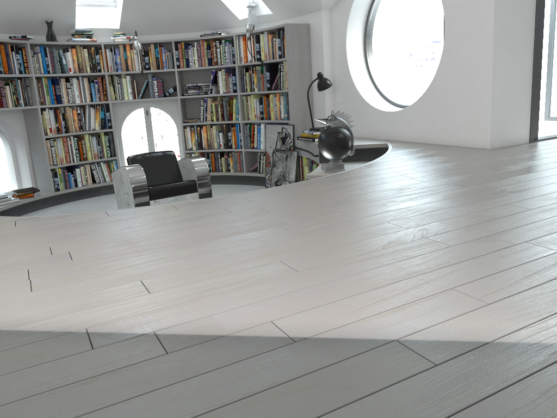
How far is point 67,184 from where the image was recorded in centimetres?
639

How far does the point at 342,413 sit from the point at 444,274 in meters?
0.76

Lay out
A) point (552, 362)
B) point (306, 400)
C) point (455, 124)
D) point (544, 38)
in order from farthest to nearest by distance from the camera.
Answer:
point (544, 38), point (455, 124), point (552, 362), point (306, 400)

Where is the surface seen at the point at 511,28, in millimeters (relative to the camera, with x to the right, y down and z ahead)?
(1912, -1368, 3964)

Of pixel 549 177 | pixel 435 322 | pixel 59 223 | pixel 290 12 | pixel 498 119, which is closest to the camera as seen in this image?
pixel 435 322

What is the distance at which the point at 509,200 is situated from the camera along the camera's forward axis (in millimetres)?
2382

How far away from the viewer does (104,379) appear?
108 cm

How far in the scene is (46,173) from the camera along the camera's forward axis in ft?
20.3

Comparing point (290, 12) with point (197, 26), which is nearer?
point (290, 12)

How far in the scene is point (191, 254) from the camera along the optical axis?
1.88m

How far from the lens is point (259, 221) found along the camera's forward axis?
7.53 feet

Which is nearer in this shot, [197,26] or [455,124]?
[455,124]

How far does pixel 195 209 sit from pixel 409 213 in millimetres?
1124

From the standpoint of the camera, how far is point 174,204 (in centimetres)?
275

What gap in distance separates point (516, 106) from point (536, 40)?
1.92 feet

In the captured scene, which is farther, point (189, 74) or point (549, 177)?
point (189, 74)

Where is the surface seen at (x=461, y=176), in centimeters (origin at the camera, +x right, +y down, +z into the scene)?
(115, -11, 303)

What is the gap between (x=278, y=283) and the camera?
1.55 metres

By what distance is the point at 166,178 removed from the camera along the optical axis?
17.0ft

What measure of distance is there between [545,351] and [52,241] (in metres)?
1.96

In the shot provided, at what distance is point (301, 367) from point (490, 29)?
3.69 meters

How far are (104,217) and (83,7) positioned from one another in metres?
4.99

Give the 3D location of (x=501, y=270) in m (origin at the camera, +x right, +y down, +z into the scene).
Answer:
(0.71, 0.24, 1.54)
